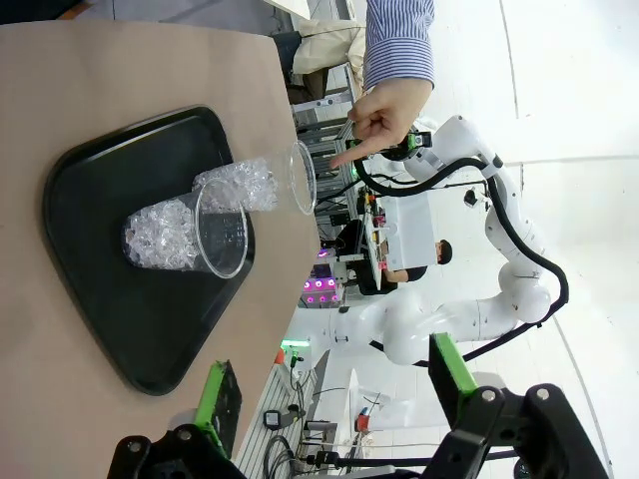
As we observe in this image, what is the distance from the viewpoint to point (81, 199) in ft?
0.884

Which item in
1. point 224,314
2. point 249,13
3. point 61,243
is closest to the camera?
point 61,243

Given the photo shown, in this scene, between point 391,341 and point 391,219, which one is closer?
point 391,341

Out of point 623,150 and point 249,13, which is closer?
point 249,13

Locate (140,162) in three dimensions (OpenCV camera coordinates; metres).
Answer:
(-0.204, -0.106, 0.348)

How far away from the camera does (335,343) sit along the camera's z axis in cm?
94.1

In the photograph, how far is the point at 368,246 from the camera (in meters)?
2.722

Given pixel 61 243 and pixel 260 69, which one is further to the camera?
pixel 260 69

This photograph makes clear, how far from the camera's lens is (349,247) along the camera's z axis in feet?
9.797

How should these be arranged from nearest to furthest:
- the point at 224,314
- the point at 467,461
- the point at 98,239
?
the point at 467,461
the point at 98,239
the point at 224,314

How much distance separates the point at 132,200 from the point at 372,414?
117.2 cm

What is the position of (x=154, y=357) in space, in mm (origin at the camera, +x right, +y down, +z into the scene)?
(-190, 108, 354)

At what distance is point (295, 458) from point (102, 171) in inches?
37.99

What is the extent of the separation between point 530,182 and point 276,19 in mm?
3437

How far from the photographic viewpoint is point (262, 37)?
0.692m

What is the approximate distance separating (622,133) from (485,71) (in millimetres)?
1898

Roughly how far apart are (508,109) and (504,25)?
970 mm

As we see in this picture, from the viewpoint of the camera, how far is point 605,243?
380.3 centimetres

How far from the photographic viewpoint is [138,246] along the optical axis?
0.313 meters

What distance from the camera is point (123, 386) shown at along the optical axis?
30.4 centimetres

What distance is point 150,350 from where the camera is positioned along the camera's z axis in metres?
0.350

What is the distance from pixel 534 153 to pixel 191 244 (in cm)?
436.9

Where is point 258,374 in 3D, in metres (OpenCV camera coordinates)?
(-0.121, 0.201, 0.597)
